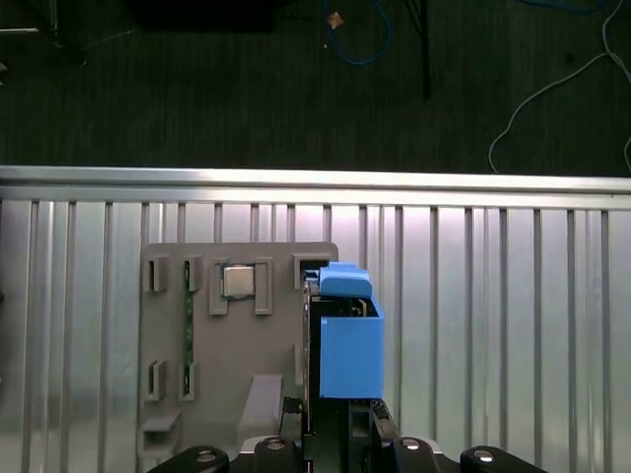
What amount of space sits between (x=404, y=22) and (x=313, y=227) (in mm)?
1147

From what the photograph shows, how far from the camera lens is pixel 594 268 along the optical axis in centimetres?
45.7

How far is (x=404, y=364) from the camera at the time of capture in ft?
1.450

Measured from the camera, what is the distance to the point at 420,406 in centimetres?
44.0

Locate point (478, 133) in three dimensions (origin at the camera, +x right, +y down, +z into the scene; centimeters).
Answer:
(53.0, -33.6, 131.0)

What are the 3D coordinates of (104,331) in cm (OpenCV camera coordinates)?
(-22.7, 10.2, 42.7)

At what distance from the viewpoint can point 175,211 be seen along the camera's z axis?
0.437 meters

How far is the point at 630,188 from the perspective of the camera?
1.515 ft

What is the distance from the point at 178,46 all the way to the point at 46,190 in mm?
1022

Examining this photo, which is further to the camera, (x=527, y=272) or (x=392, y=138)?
(x=392, y=138)

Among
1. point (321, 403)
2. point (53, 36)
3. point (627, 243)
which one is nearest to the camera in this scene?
point (321, 403)

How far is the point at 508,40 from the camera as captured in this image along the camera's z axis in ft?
4.377

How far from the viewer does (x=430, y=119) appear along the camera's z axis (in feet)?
4.276

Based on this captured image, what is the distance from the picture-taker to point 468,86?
1.317 metres

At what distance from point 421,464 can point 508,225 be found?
1.340 ft

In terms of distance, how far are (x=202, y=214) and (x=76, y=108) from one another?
1100mm

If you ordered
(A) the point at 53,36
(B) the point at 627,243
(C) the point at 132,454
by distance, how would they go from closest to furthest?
(C) the point at 132,454, (B) the point at 627,243, (A) the point at 53,36

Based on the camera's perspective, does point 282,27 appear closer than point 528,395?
No

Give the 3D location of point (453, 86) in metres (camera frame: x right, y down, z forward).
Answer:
(0.448, -0.490, 1.314)

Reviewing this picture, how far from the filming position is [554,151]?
4.334ft

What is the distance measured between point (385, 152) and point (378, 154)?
0.079 feet

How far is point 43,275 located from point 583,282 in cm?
59.9
